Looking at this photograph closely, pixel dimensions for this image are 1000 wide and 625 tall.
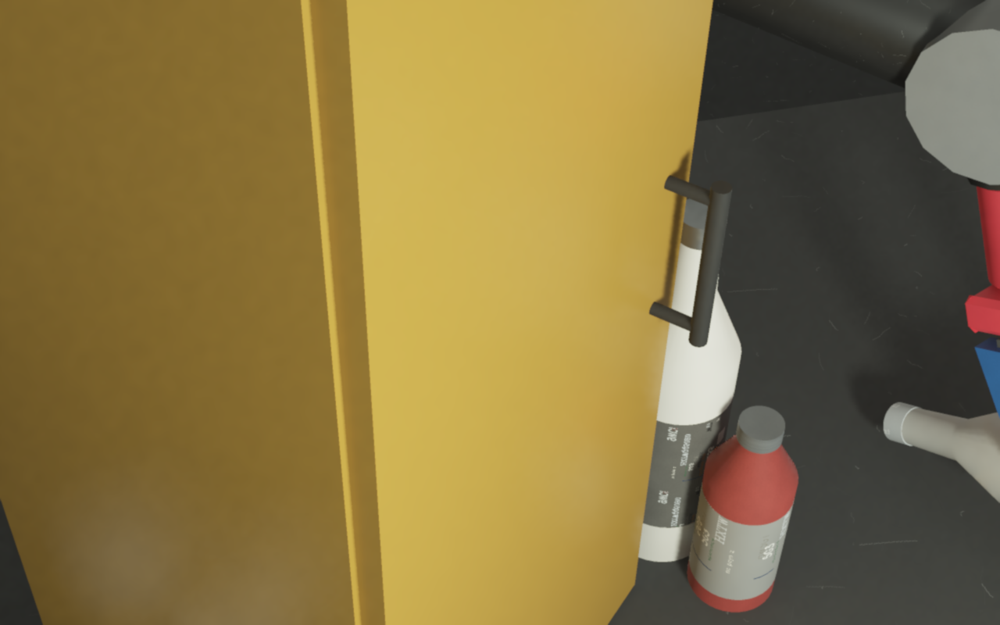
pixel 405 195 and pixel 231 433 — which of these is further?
pixel 231 433

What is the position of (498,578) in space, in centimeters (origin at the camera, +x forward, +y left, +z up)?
(80.6, 0.1, -14.1)

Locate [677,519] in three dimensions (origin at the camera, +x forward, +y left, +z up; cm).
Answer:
(107.2, -12.5, -14.6)

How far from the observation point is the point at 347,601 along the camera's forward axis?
0.686 meters

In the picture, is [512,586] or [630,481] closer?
[512,586]

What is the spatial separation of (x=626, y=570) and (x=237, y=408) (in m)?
0.481

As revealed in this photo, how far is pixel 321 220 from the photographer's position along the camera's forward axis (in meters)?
0.526

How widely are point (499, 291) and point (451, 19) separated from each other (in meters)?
0.162

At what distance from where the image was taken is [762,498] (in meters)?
0.992

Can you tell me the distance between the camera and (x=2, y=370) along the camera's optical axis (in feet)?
2.413

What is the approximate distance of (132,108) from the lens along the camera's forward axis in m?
0.545

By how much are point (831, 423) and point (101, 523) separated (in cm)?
63.1

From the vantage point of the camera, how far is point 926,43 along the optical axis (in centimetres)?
91.6

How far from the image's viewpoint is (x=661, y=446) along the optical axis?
1.018 metres

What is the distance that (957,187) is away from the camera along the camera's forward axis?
4.653 ft

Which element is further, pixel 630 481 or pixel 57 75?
pixel 630 481

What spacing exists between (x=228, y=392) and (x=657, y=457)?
45.8 centimetres
